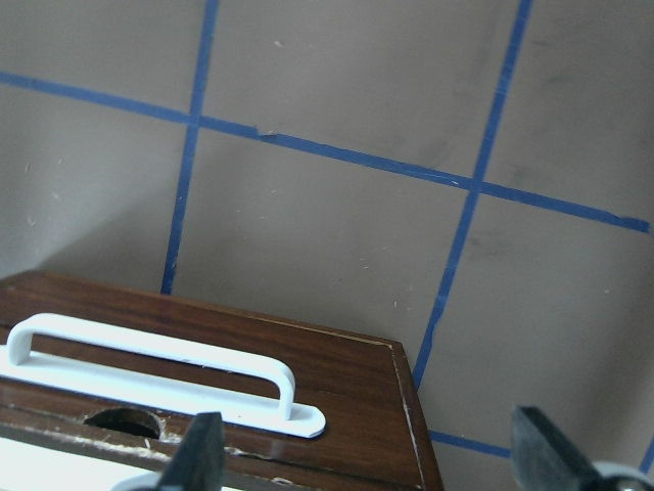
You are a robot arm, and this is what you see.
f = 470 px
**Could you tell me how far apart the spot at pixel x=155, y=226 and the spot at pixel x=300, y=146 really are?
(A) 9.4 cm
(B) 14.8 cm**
(B) 14.8 cm

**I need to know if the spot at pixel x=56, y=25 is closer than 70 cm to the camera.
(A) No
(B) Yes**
(B) Yes

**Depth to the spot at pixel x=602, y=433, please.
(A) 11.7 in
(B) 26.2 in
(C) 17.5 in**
(C) 17.5 in

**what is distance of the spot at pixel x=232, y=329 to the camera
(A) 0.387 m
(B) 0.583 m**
(A) 0.387 m

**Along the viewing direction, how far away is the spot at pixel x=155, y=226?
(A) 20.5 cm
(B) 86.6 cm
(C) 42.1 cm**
(C) 42.1 cm

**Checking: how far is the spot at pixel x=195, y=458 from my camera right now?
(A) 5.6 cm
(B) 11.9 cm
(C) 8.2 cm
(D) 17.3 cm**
(B) 11.9 cm

